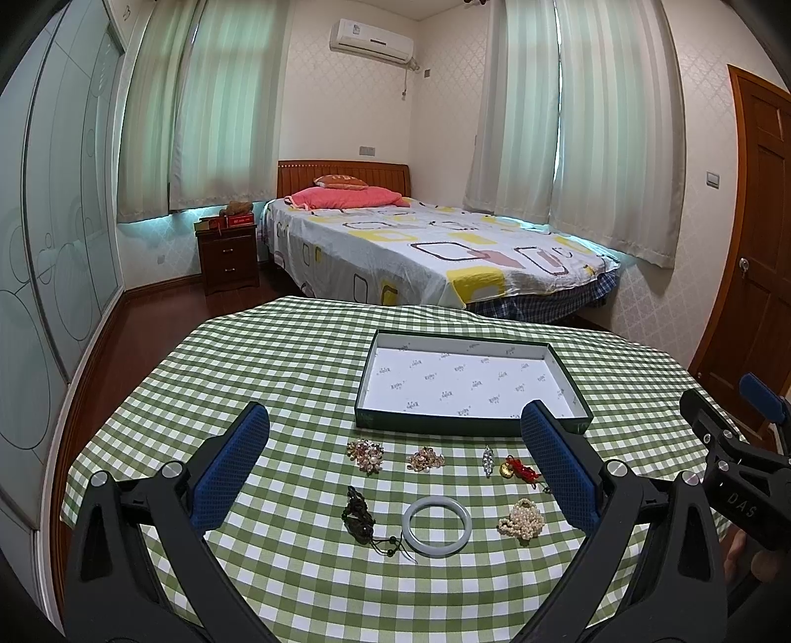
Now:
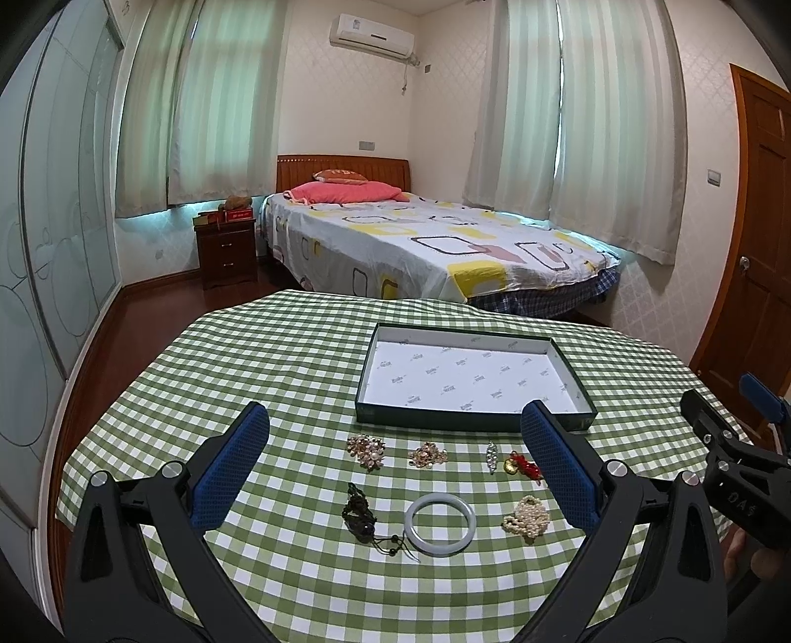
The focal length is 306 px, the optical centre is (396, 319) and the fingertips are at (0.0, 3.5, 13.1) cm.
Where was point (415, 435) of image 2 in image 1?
[413, 440]
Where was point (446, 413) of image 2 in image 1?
[443, 419]
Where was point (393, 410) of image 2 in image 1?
[392, 415]
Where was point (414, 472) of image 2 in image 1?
[412, 476]
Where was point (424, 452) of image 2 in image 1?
[422, 457]
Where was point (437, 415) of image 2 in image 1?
[435, 420]
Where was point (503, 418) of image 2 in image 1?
[499, 423]
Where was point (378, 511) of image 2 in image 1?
[377, 513]
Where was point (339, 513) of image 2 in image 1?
[338, 515]
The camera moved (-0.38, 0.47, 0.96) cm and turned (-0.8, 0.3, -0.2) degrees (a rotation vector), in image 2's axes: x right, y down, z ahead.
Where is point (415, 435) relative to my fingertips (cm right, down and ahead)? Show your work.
In image 1: (413, 440)
Lens distortion: small
Without the rotation = (413, 440) rotated by (0.8, -0.3, 0.2) degrees = (411, 435)
Shift in x = 411 - 415 = -4 px, too small to triangulate
Estimated depth ~ 35.3 cm
Right of the camera ~ 2.3 cm
Down from the camera ~ 14.1 cm
From the fingertips = (right, down, depth) - fingertips = (2.3, 14.1, 35.3) - (0.0, 3.5, 13.1) = (2.3, 10.6, 22.2) cm
If I closed now, would that point be between the fingertips? no
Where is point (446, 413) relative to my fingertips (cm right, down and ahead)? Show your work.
In image 1: (443, 419)
Lens distortion: small
Without the rotation = (443, 419) rotated by (0.8, -0.3, 0.2) degrees = (441, 414)
Shift in x = 441 - 446 = -5 px, too small to triangulate
Estimated depth ~ 34.5 cm
Right of the camera ~ 5.9 cm
Down from the camera ~ 11.1 cm
From the fingertips = (right, down, depth) - fingertips = (5.9, 11.1, 34.5) - (0.0, 3.5, 13.1) = (5.9, 7.6, 21.4) cm
If I closed now, would that point be between the fingertips? no
